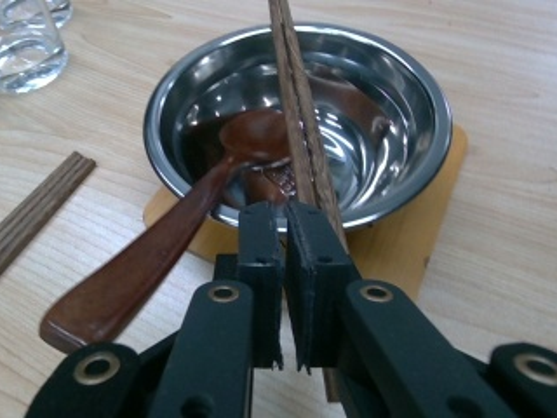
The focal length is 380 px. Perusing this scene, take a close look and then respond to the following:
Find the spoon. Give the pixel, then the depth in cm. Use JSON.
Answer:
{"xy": [166, 235], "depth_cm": 11.2}

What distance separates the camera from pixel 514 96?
0.814 feet

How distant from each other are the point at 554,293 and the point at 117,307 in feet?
0.60

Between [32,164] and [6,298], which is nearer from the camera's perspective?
[6,298]

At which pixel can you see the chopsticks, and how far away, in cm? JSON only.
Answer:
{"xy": [301, 112], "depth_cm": 16.0}

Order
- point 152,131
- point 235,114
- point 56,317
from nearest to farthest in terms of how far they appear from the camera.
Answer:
point 56,317
point 152,131
point 235,114

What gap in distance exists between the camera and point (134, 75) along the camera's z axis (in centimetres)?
26.8

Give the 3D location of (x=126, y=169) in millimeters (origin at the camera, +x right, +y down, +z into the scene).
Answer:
(-91, -23, 218)

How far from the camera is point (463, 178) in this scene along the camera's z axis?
212mm

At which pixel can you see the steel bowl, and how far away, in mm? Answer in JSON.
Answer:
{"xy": [401, 79], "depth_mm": 191}

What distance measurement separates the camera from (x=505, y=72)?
262 mm

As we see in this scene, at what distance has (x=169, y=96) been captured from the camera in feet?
0.59

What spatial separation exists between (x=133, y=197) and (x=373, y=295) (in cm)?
16.8

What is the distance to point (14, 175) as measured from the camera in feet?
0.71

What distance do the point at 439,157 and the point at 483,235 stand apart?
0.06 meters

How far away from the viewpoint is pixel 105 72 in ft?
0.89

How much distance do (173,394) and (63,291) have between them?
0.517 ft

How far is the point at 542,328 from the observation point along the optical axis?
0.17 meters

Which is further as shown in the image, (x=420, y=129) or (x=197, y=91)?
(x=197, y=91)

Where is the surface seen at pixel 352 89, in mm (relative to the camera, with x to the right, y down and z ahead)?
(40, -65, 209)
